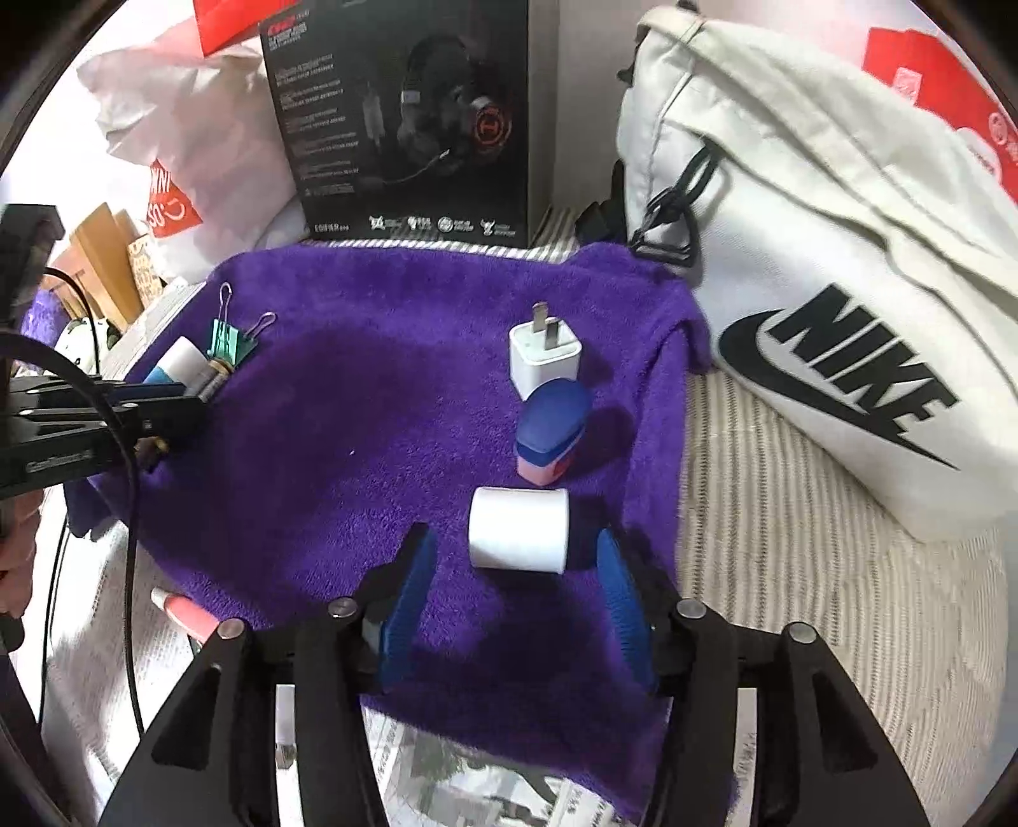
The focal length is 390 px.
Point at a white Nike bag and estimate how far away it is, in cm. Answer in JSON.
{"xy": [826, 319], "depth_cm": 11.9}
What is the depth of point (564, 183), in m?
0.296
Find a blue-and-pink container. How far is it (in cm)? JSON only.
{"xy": [550, 425], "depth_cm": 13.4}
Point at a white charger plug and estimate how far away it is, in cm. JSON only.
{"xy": [544, 355], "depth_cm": 16.2}
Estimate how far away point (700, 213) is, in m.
0.136
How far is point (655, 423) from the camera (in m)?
0.146
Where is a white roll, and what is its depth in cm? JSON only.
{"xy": [518, 528], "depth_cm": 12.1}
